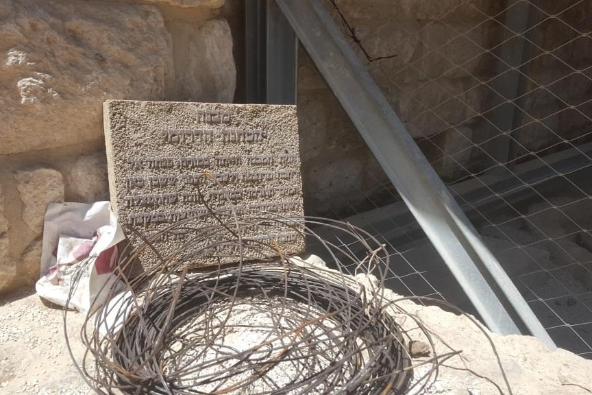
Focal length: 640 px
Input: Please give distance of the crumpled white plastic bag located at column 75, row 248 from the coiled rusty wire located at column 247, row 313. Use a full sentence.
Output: From the crumpled white plastic bag located at column 75, row 248 to the coiled rusty wire located at column 247, row 313 it is 1.3 feet.
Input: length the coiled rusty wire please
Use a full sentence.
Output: The estimated length of the coiled rusty wire is 2.7 feet.
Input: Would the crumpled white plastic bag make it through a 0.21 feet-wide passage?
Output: No.
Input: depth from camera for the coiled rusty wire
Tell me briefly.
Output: The coiled rusty wire sits 4.4 feet from the camera.
